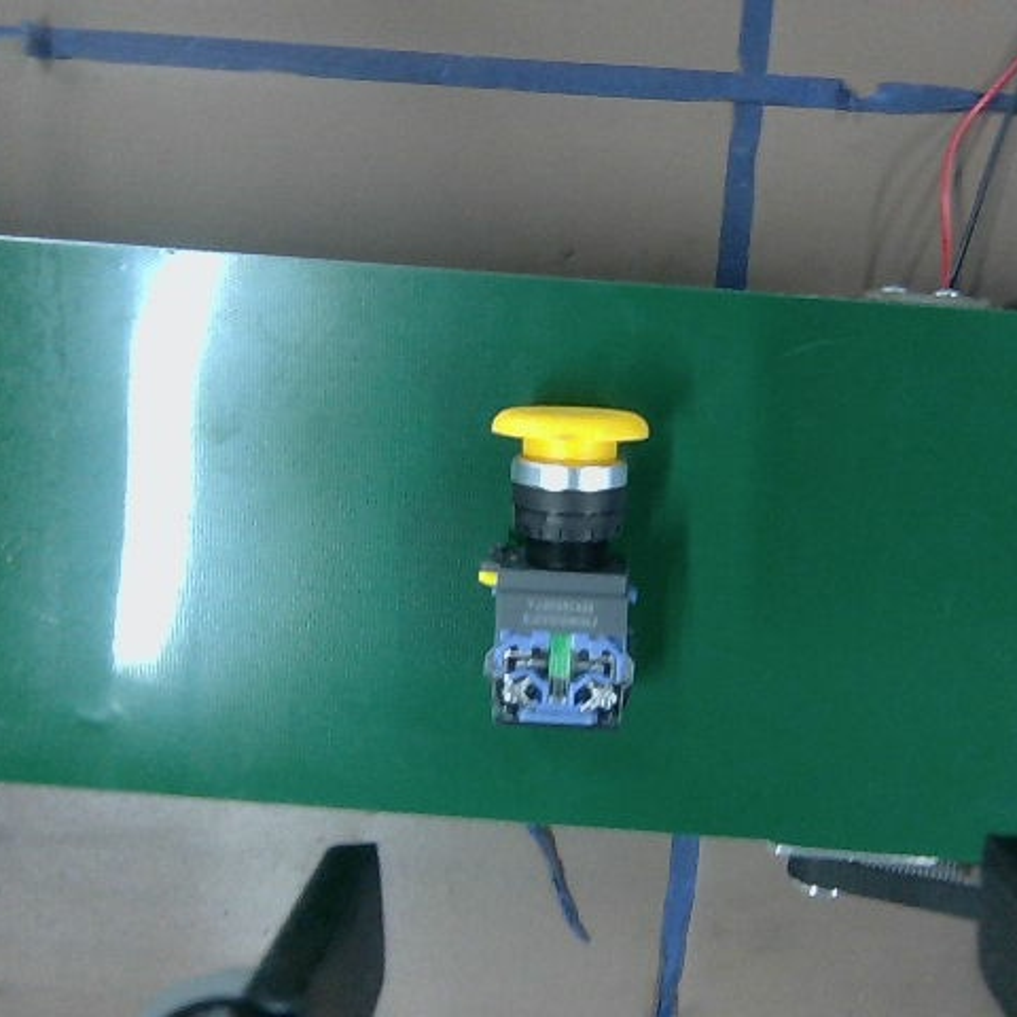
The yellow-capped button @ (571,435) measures 0.6 inches across.
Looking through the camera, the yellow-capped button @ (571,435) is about 9.7 inches away.
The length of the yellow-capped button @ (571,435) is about 1.3 inches.
